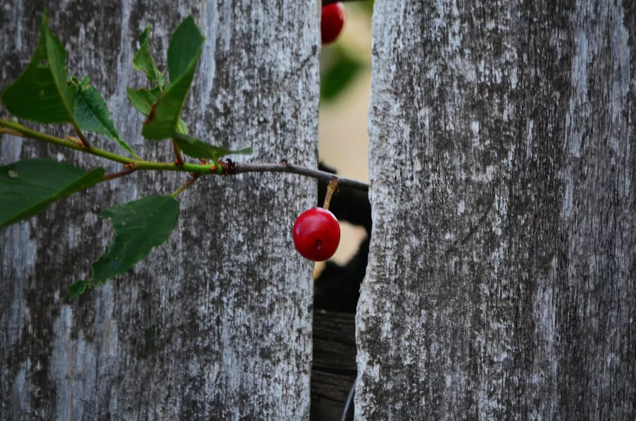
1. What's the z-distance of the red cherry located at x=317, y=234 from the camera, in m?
0.24 meters.
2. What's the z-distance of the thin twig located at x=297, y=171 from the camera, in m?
0.24 meters.
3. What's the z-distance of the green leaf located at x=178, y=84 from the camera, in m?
0.18 meters.
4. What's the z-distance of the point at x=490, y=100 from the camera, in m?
0.26 meters.
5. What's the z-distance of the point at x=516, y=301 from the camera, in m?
0.26 meters.
